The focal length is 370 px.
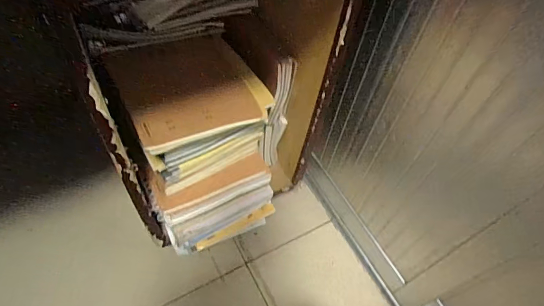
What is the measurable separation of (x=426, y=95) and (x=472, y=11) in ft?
0.403

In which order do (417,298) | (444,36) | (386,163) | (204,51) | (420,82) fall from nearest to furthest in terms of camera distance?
(444,36)
(420,82)
(204,51)
(386,163)
(417,298)

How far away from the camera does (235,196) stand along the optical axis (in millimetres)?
638

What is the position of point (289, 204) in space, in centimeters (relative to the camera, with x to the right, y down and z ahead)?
(4.1, 11.9, 86.8)

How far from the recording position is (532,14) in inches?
13.68

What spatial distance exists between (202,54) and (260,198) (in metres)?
0.271

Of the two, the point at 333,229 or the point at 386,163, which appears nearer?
the point at 386,163

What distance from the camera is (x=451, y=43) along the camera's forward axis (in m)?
0.432

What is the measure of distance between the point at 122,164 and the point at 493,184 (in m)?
0.444

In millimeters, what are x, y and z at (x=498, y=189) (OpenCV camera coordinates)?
(269, 43, 451)

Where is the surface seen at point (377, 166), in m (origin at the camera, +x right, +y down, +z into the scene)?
(0.185, 0.024, 0.662)

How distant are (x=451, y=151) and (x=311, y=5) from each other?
1.079 ft

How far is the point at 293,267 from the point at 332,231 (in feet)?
0.394

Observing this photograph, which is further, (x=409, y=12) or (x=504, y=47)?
(x=409, y=12)

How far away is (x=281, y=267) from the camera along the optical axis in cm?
78.5

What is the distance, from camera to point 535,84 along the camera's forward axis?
0.369m

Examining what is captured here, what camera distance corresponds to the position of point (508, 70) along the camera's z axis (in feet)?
1.275

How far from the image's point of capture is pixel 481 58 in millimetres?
409

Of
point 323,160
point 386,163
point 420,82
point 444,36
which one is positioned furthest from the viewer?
point 323,160

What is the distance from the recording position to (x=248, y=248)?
80.5 centimetres

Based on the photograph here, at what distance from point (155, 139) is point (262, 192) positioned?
0.809ft

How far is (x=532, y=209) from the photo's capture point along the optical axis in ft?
1.372

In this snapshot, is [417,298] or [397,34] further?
[417,298]
